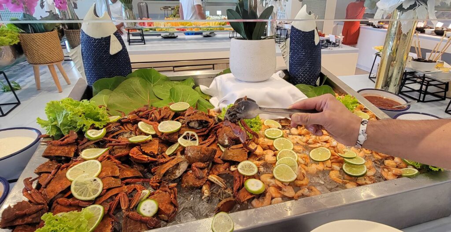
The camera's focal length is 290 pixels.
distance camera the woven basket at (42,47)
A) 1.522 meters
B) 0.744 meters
A
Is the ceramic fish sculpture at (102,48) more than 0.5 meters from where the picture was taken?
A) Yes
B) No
A
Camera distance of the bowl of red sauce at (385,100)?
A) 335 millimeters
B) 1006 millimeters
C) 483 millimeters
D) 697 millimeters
B
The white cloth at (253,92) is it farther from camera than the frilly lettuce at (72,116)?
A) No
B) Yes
B
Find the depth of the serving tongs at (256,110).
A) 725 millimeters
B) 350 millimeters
A
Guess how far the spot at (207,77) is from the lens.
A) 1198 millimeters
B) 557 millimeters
A
